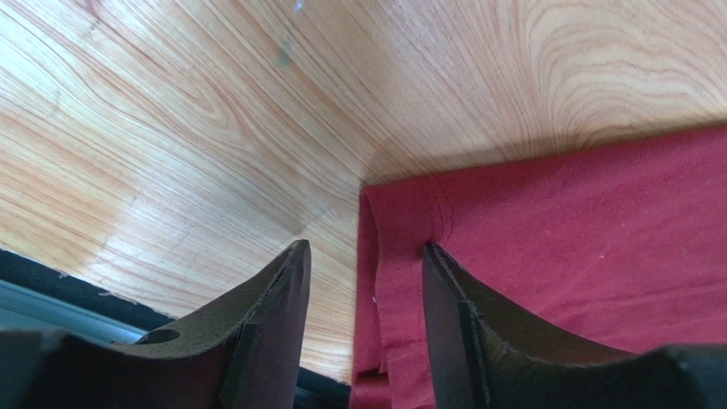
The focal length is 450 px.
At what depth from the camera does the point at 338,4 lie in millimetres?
111

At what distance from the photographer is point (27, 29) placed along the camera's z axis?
102 millimetres

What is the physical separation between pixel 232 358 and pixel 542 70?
0.12m

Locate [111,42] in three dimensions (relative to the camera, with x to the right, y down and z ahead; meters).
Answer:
(-0.061, -0.039, 0.107)

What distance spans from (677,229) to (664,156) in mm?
47

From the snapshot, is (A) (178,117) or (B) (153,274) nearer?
(A) (178,117)

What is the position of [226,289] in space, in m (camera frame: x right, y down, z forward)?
(-0.052, 0.032, 0.171)

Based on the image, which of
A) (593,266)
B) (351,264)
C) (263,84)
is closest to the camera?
(263,84)

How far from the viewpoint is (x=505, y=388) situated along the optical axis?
0.207 feet

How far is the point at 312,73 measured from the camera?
12.1 centimetres

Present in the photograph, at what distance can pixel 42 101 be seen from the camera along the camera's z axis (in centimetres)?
11.3

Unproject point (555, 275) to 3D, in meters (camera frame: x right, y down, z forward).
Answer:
(0.084, 0.031, 0.195)

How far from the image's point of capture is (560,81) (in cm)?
13.7

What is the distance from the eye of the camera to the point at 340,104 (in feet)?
0.42

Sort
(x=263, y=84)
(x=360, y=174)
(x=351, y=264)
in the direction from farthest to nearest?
1. (x=351, y=264)
2. (x=360, y=174)
3. (x=263, y=84)

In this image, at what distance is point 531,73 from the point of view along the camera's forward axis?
133 mm

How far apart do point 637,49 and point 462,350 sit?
109 mm

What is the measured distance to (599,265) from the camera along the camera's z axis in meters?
0.20

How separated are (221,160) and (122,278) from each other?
6.2cm

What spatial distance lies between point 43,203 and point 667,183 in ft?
0.71

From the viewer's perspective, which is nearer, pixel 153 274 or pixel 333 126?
pixel 333 126

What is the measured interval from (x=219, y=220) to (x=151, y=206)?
0.02m

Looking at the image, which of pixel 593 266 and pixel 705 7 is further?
pixel 593 266
